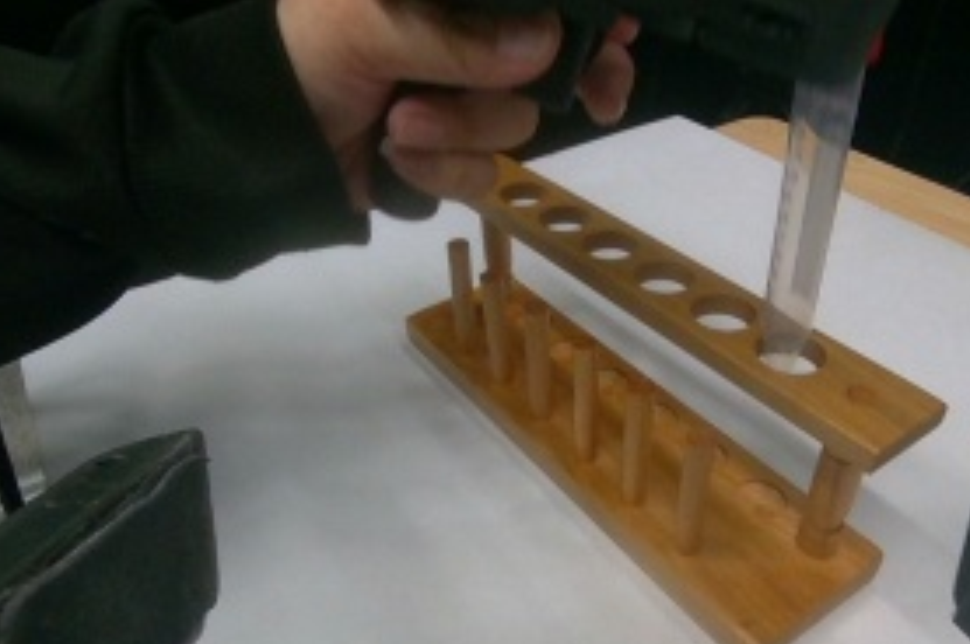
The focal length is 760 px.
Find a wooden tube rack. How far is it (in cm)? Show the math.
Pixel: (747, 547)
Edge pixels: (599, 519), (731, 284)
Size in the image = sqrt((731 - 599)^2 + (519 - 284)^2) = 270 px
Actual size ≈ 10.2 cm
Depth = focal length * actual size / size in the image = 760 * 10.2 / 270 = 28.7 cm
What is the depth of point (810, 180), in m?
0.211
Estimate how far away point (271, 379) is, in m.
0.393
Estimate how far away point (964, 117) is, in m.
1.314
